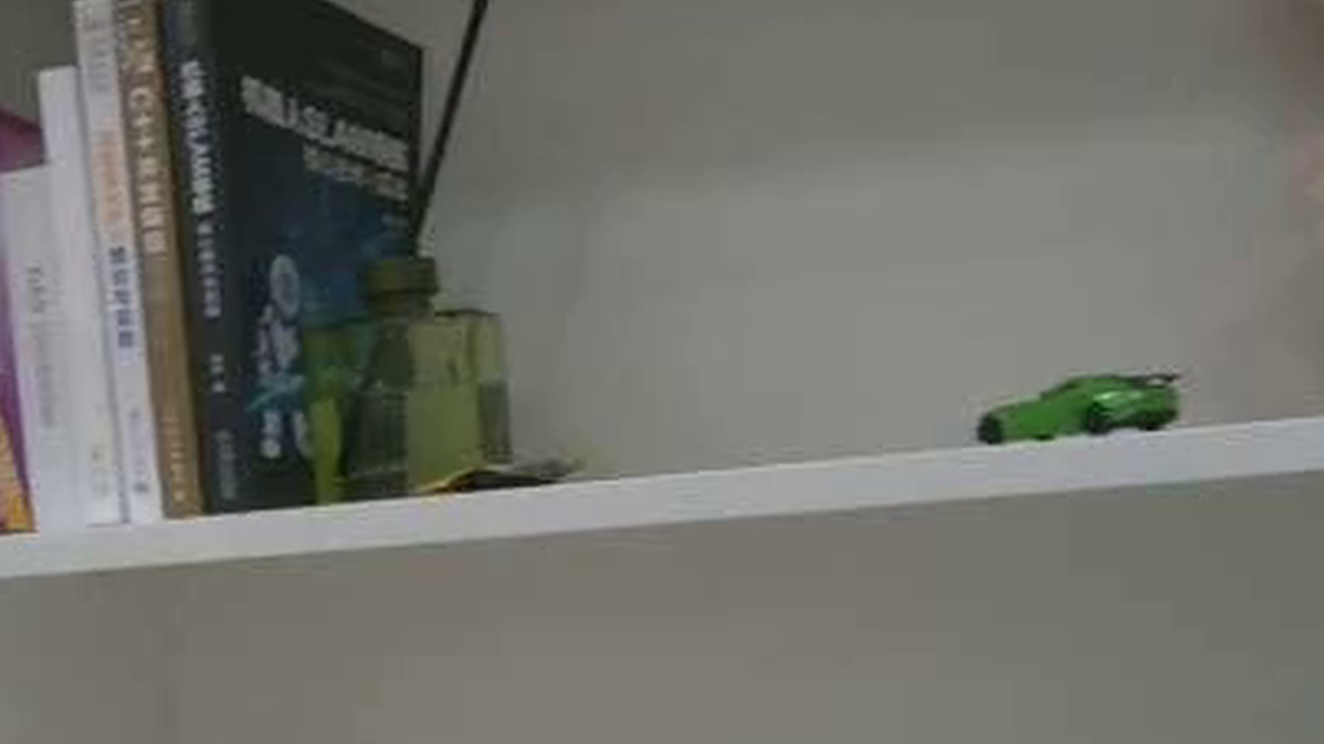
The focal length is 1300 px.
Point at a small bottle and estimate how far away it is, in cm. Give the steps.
Pixel: (410, 376)
Edge pixels: (310, 385), (503, 367)
Size in pixels = sqrt((503 - 310)^2 + (385 - 367)^2) = 194 px
Actual size ≈ 9.6 cm
Depth = focal length * actual size / size in pixels = 1300 * 9.6 / 194 = 64.3 cm
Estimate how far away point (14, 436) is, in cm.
61.2
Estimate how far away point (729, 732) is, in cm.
72.4
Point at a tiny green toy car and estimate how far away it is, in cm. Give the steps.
Pixel: (1088, 406)
Edge pixels: (981, 414), (1178, 397)
Size in pixels = sqrt((1178 - 981)^2 + (414 - 397)^2) = 198 px
Actual size ≈ 7.6 cm
Depth = focal length * actual size / size in pixels = 1300 * 7.6 / 198 = 49.9 cm
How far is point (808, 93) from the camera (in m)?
0.695
